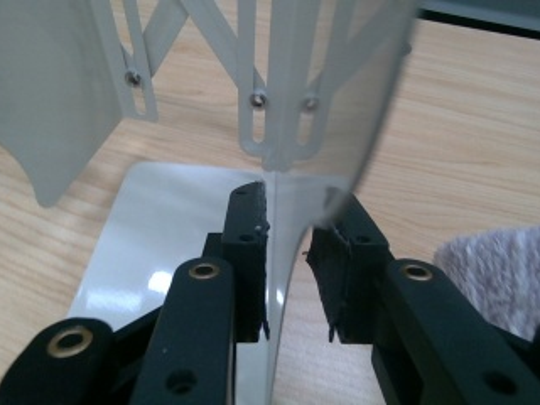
[request] Estimate the distance from the camera to the surface at [194, 201].
[1] 2.2 inches
[2] 7.9 inches
[3] 4.2 inches
[4] 1.2 inches
[reply] [2]
[request] Give me the range from the camera to the surface at [144, 199].
[1] 25.0 inches
[2] 17.0 inches
[3] 11.5 inches
[4] 7.8 inches
[reply] [4]
[request] How far away does the surface at [333, 230] sit from the point where this was shot?
[1] 6.3 inches
[2] 2.0 inches
[3] 3.5 inches
[reply] [3]
[request] checking depth order, the surface at [205, 280] or the surface at [90, 311] nearer the camera?
[1] the surface at [205, 280]
[2] the surface at [90, 311]
[reply] [1]
[request] At what distance from the camera does the surface at [502, 140] appear?
[1] 2.9 inches
[2] 10.2 inches
[3] 5.5 inches
[4] 1.6 inches
[reply] [2]
[request] In this picture, how far from the camera is the surface at [500, 145]?
[1] 19.3 inches
[2] 10.1 inches
[3] 37.2 inches
[reply] [2]
